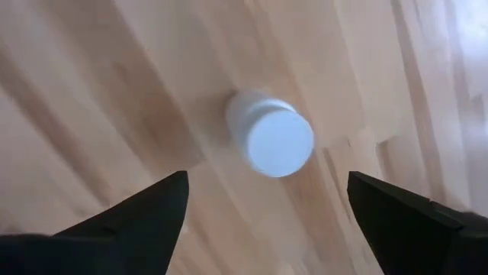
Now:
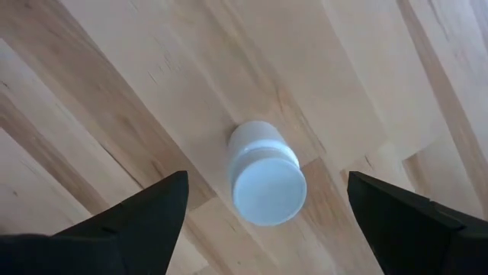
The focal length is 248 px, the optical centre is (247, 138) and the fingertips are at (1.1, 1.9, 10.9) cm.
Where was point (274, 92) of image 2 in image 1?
[276, 63]
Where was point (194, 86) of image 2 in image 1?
[201, 46]
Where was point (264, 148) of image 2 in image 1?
[273, 105]
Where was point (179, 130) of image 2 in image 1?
[179, 88]
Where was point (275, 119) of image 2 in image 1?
[274, 89]
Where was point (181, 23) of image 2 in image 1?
out of view
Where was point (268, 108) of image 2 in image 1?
[268, 77]
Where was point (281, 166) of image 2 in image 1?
[294, 119]
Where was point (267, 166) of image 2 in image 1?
[279, 119]
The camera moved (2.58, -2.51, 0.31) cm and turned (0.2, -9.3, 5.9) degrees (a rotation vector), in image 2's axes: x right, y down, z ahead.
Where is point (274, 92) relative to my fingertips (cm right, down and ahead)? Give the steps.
Match in image 1: (276, 63)
Lens distortion: small
Corrected for the turn = (276, 63) rotated by (-0.2, 9.3, -5.9) degrees = (310, 57)
Disparity in x = 310 − 274 = 36 px
Pixels from centre = 310 − 247 = 63 px
Depth = (focal length × move right − pixels from centre × move ahead) / disparity = (248 × 2.58 − 63 × 0.31) / 36 = (639.84 − 19.53) / 36 = 620.31 / 36 = 17.2 cm
Right of the camera = (x − centre x) × depth / focal length = (274 − 247) × 17.2 / 248 = 1.9 cm
Down from the camera = (y − centre y) × depth / focal length = (92 − 138) × 17.2 / 248 = -3.2 cm
From the fingertips = (right, down, depth) − fingertips = (1.9, -3.2, 17.2) − (1.1, 1.9, 10.9) = (0.8, -5.1, 6.3) cm
Between the fingers? no
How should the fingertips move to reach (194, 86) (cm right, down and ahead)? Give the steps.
Match in image 1: (201, 46)
Lens distortion: small
Corrected for the turn = (201, 46) rotated by (-0.2, 9.3, -5.9) degrees = (233, 52)
Disparity in x = 233 − 194 = 39 px
Pixels from centre = 233 − 247 = -14 px
Depth = (focal length × move right − pixels from centre × move ahead) / disparity = (248 × 2.58 − (-14) × 0.31) / 39 = (639.84 − (-4.34)) / 39 = 644.18 / 39 = 16.5 cm
Right of the camera = (x − centre x) × depth / focal length = (194 − 247) × 16.5 / 248 = -3.5 cm
Down from the camera = (y − centre y) × depth / focal length = (86 − 138) × 16.5 / 248 = -3.5 cm
From the fingertips = (right, down, depth) − fingertips = (-3.5, -3.5, 16.5) − (1.1, 1.9, 10.9) = (-4.6, -5.4, 5.6) cm
Between the fingers? no
